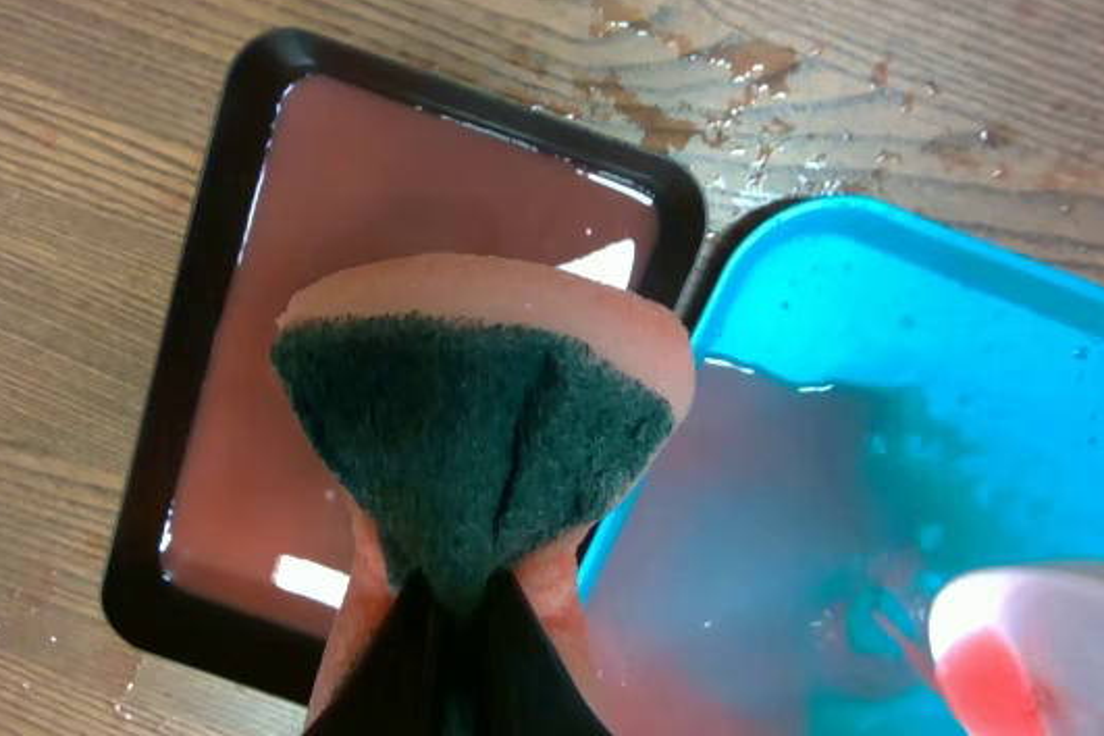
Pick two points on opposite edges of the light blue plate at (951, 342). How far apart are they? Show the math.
Actual span ≈ 20.5 cm
Opposite edges: (800, 666), (1001, 250)
Span in the image = √((1001 − 800)² + (666 − 250)²) = 462 px
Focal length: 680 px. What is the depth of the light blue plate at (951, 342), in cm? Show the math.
Distance from the camera = focal length × actual span / span in the image = 680 × 20.5 / 462 = 30.2 cm
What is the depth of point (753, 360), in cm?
29.4
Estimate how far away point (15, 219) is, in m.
0.307
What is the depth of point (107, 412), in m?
0.322
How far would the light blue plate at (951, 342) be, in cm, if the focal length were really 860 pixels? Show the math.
Distance from the camera = focal length × actual span / span in the image = 860 × 20.5 / 462 = 38.2 cm
